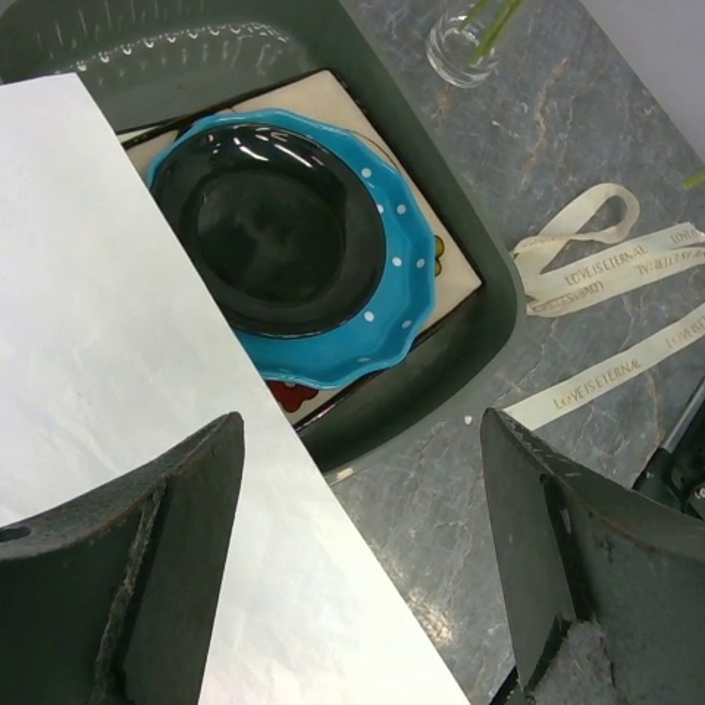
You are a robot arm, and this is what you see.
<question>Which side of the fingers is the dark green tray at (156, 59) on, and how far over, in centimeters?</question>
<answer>About 15 cm to the left, I think.</answer>
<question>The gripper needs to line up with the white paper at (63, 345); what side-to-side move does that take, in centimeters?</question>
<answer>16 cm to the left, more or less.</answer>
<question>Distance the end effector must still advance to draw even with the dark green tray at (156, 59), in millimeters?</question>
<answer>Approximately 353 mm.</answer>
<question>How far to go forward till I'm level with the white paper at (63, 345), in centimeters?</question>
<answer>About 12 cm, forward only.</answer>
